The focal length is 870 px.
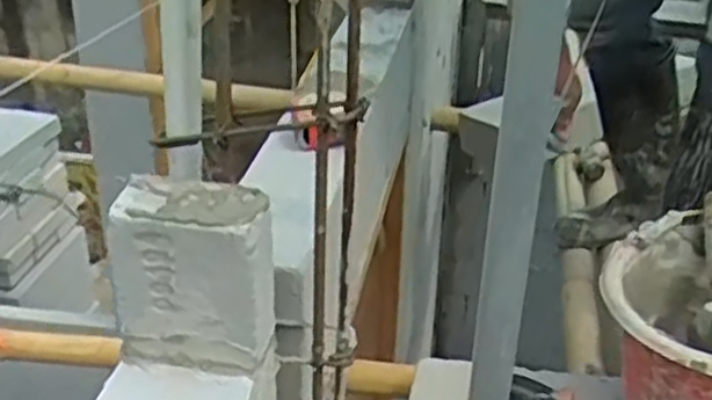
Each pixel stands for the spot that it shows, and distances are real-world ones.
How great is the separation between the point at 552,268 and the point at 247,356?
1.014 metres

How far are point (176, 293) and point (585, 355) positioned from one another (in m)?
1.069

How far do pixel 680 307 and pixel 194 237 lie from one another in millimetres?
698

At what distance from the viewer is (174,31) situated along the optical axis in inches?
24.10

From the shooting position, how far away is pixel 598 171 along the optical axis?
6.227ft

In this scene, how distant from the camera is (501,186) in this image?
0.715 m

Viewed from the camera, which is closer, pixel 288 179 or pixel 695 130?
pixel 288 179

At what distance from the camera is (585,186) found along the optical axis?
1.934 metres

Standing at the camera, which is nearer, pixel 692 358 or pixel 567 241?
pixel 692 358

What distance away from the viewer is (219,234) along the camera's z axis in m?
0.564

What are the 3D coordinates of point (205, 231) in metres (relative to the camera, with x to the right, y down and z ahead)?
(-0.096, 0.020, 0.564)

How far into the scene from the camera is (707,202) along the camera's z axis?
1012mm

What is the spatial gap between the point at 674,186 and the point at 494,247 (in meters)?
0.625

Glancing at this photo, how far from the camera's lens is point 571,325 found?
1.550m

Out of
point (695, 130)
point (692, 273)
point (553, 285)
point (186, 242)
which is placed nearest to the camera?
point (186, 242)

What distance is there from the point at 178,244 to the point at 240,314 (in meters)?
0.066

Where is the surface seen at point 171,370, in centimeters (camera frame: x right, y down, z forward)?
(-13.1, 12.1, 62.0)

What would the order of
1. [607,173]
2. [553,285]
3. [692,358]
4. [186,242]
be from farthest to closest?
[607,173], [553,285], [692,358], [186,242]

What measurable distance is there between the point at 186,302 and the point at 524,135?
28.3cm

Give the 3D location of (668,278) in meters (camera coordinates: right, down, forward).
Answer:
(0.378, 0.095, 1.035)

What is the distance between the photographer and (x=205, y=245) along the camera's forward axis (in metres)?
0.571

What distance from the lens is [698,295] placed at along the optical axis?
1.052 metres
